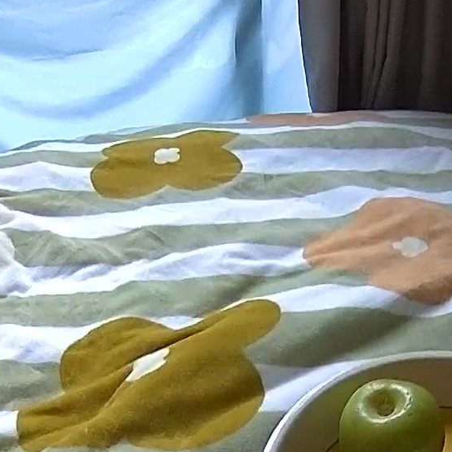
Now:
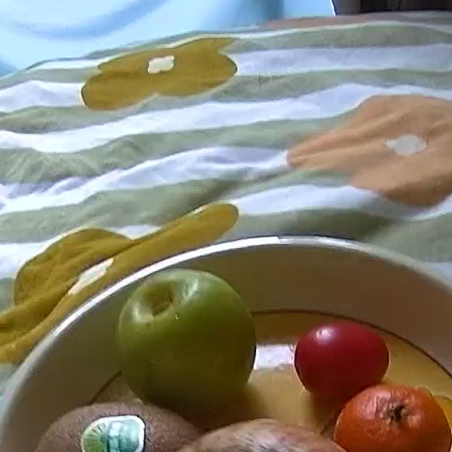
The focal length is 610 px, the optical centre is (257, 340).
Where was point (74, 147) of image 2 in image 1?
[94, 233]
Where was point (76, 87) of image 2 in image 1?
[83, 172]
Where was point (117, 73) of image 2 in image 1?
[123, 160]
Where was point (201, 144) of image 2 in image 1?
[222, 239]
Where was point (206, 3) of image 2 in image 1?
[190, 93]
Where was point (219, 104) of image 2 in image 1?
[230, 199]
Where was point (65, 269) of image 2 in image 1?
[112, 356]
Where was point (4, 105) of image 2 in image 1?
[13, 184]
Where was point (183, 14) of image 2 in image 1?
[168, 102]
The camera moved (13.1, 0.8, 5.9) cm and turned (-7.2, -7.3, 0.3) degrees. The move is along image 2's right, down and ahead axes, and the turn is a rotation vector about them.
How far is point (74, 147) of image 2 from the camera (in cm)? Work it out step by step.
In image 1: (94, 233)
Lens distortion: too large to triangulate
Depth by eye ≈ 82.6 cm
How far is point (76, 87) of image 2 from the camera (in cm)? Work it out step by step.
In image 1: (83, 172)
Lens distortion: too large to triangulate
Depth by eye ≈ 94.0 cm
